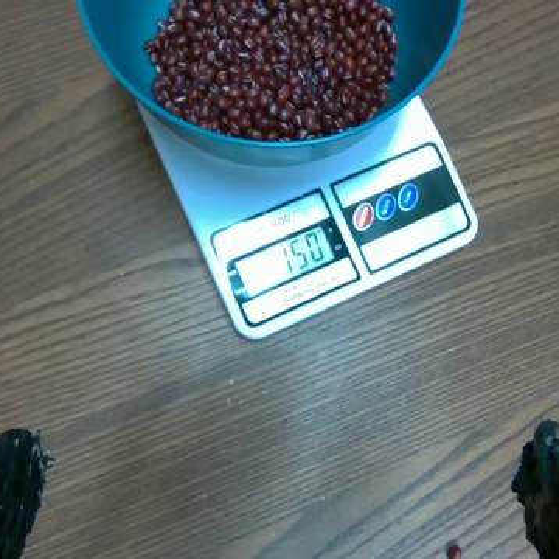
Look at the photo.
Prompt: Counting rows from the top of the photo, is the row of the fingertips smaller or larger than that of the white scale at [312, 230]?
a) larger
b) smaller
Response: a

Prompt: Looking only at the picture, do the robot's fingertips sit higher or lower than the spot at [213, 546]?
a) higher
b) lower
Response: a

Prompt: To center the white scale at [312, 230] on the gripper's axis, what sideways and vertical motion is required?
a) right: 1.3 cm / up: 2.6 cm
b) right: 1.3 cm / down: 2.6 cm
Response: b

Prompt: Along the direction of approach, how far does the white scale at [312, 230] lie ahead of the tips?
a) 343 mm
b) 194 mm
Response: b

